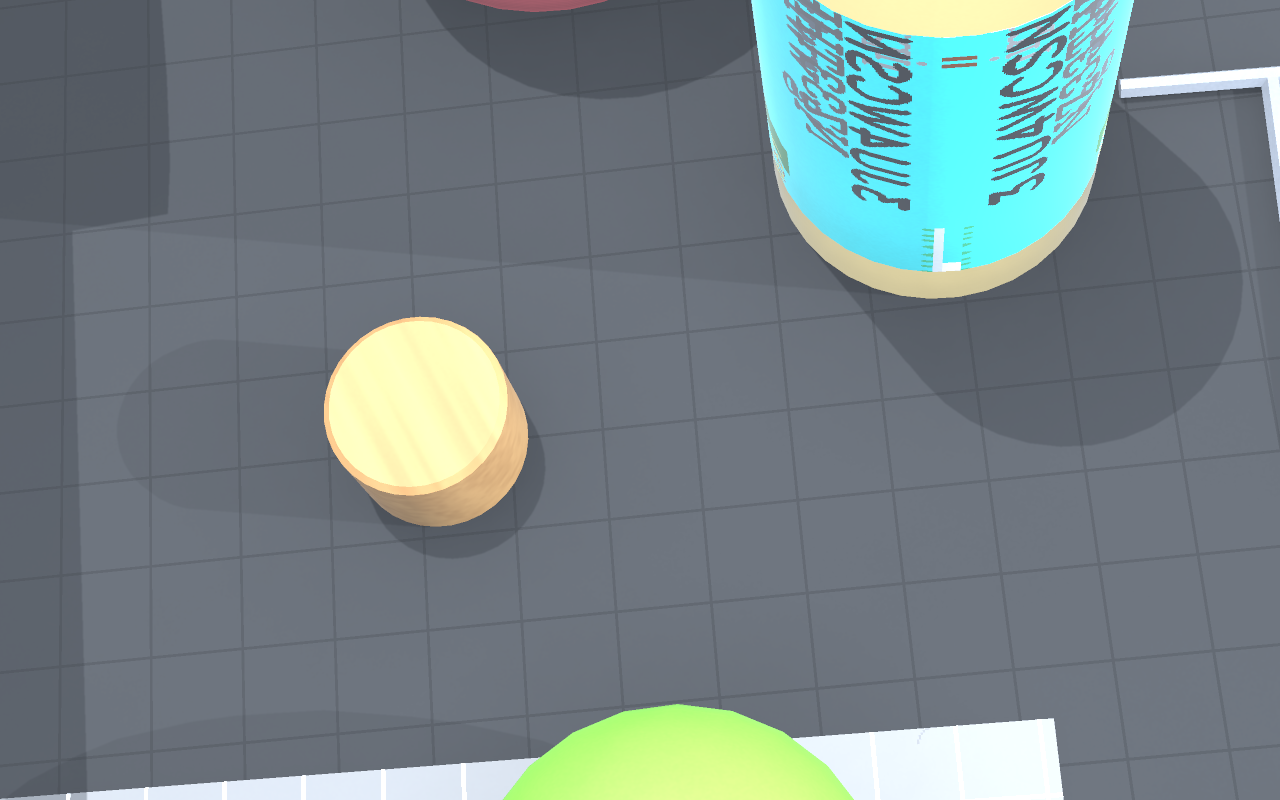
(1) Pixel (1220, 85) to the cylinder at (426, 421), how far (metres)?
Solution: 0.172m
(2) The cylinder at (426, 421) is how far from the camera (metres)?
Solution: 0.401m
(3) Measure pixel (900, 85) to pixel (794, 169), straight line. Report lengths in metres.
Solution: 0.066m
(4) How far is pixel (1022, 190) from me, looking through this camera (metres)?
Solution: 0.380m
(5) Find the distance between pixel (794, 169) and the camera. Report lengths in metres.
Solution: 0.400m
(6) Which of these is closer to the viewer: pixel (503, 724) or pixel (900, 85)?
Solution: pixel (900, 85)
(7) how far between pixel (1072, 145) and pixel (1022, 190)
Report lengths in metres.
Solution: 0.012m
